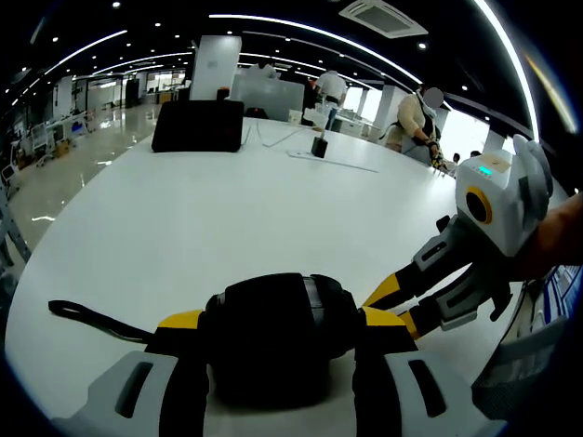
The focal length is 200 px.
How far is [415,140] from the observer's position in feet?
4.126

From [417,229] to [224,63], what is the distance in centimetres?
457.5

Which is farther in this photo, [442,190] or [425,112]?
[425,112]

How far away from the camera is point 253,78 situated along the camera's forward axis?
0.954 m

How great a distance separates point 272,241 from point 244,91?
110.1 cm

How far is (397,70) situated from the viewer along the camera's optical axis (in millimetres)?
3173

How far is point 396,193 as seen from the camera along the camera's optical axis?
1.548 ft

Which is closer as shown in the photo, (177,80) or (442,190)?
(442,190)

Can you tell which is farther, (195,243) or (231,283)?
(195,243)

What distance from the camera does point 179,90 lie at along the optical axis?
3.381 m

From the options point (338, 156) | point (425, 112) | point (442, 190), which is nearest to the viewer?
point (338, 156)

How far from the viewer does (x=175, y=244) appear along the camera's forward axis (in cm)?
18.7

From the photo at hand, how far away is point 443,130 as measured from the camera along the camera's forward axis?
3676 millimetres

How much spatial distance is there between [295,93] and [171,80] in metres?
4.875

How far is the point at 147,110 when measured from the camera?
3.356 metres

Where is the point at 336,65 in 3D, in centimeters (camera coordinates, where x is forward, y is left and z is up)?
(420.1, -127.6, 430.1)

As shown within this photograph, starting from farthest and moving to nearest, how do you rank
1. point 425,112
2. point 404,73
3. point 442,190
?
1. point 404,73
2. point 425,112
3. point 442,190

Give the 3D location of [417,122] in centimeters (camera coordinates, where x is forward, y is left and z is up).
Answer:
(118.1, -100.0, 76.1)

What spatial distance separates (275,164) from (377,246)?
28.1 centimetres

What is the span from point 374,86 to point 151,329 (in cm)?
651.0

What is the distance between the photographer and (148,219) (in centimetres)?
20.3

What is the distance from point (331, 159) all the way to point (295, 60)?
18.465 ft

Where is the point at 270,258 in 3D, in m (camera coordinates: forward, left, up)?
(0.205, 0.023, -0.043)
